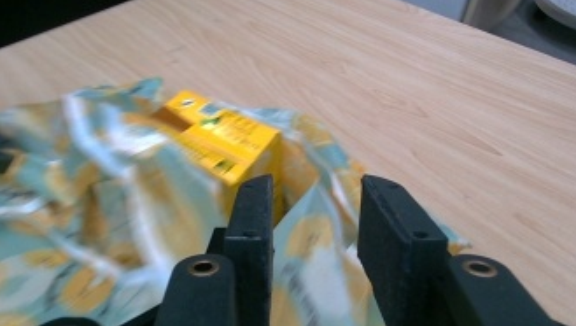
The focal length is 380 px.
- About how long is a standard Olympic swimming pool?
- 50 metres
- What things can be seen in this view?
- A patterned bag, a yellow box, black gripper fingers and a table
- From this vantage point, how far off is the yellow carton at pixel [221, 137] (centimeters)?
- 18.3 centimetres.
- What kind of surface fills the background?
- A light wood-grain tabletop
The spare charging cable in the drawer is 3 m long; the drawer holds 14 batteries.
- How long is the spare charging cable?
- 3 m
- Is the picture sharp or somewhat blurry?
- Somewhat blurry
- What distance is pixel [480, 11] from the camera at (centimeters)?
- 138.1 centimetres.
